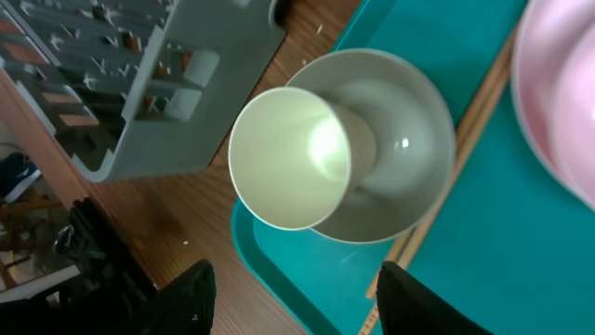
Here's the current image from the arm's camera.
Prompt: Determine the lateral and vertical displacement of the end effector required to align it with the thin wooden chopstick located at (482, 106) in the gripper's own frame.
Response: right 118 millimetres, up 27 millimetres

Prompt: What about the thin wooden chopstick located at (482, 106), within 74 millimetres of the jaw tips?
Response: no

